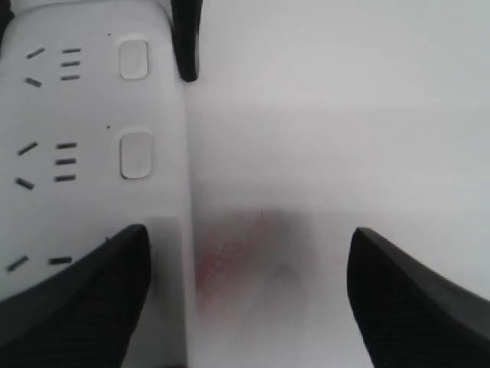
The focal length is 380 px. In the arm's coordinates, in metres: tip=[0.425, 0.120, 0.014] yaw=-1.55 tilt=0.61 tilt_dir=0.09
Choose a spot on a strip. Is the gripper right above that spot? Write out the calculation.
Strip: at (85, 115)
Going straight down, the gripper lands at: (250, 272)
Error right in the picture ≈ -0.063 m
Error up in the picture ≈ 0.058 m
Picture right, in the arm's axes = (cos(yaw), sin(yaw)) = (cos(-1.55), sin(-1.55)) = (0.021, -1.000)
Picture up, in the arm's axes = (-sin(yaw), cos(yaw)) = (1.000, 0.021)
Move = error right * picture right + error up * picture up = -0.063 * (0.021, -1.000) + 0.058 * (1.000, 0.021) = (0.057, 0.064) m
Target = tip + move = (0.425, 0.120) + (0.057, 0.064) = (0.482, 0.184) m
Distance to move = sqrt(0.057^2 + 0.064^2) = 0.086 m
Lined up (within 0.02 m)? 0.086 >= 0.02, so no
